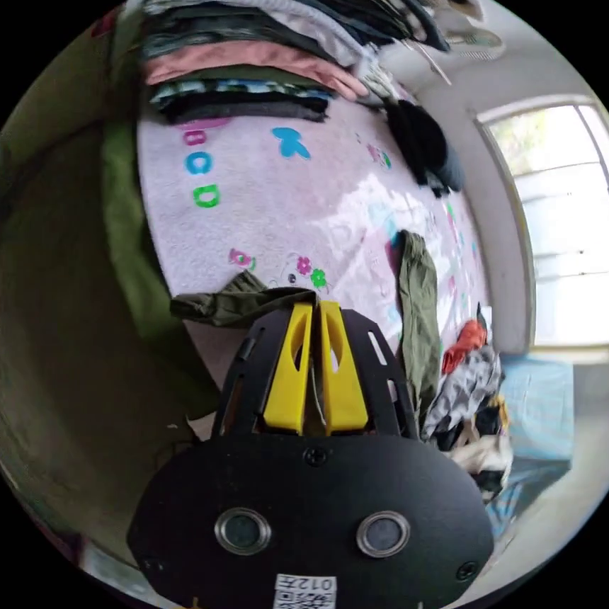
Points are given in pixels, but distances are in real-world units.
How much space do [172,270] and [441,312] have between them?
33.50 inches

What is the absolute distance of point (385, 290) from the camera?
46.4cm

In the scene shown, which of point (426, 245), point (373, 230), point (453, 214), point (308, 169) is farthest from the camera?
point (453, 214)

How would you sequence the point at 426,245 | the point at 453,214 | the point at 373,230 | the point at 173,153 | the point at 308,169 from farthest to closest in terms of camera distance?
the point at 453,214 → the point at 426,245 → the point at 373,230 → the point at 308,169 → the point at 173,153

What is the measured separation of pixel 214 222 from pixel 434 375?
28.60 inches

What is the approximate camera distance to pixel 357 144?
0.47 metres

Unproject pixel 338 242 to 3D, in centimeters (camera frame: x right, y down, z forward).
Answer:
(6.8, -12.5, 38.9)

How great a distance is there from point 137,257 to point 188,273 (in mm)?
75

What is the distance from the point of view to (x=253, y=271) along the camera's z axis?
29.1 centimetres

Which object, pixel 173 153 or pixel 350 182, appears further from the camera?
pixel 350 182

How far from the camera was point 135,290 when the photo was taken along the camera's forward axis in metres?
0.20

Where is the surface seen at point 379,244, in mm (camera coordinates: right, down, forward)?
(188, -150, 466)

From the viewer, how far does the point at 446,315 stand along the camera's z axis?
716mm

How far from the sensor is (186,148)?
22.8 centimetres

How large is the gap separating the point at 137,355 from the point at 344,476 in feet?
0.92

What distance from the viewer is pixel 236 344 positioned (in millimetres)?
272

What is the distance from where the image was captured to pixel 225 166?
0.874ft

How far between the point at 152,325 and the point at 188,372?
0.08 metres

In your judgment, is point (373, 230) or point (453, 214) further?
point (453, 214)

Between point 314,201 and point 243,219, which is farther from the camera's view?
point 314,201

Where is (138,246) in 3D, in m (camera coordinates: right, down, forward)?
(-0.217, -0.075, 0.202)

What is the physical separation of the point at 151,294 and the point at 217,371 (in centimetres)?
13.4

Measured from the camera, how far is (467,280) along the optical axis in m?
0.98
